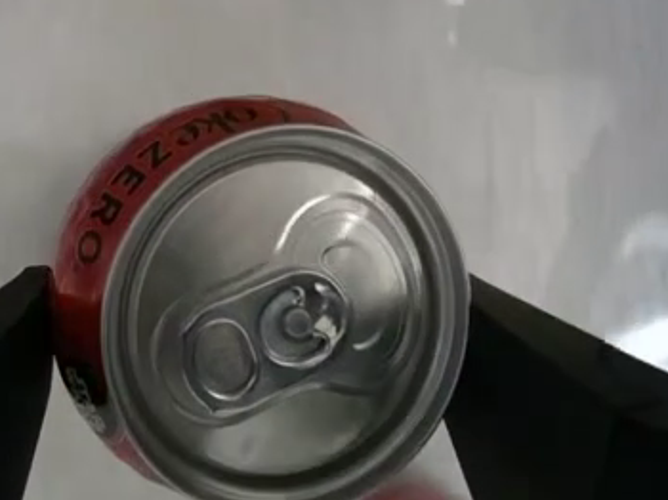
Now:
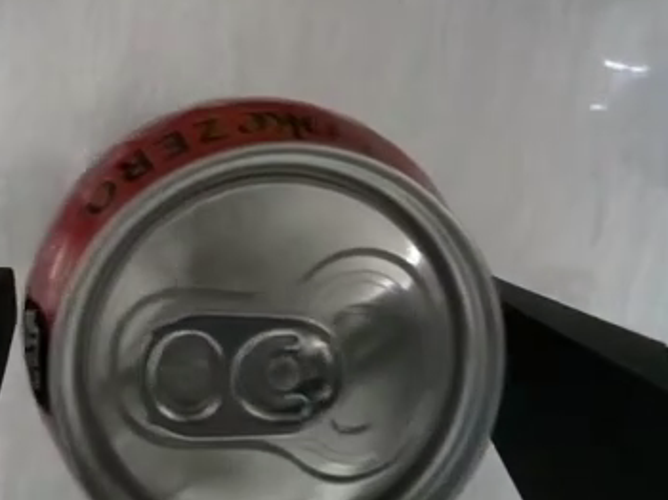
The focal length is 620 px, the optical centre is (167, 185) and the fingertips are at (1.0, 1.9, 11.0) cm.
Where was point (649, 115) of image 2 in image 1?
[486, 28]
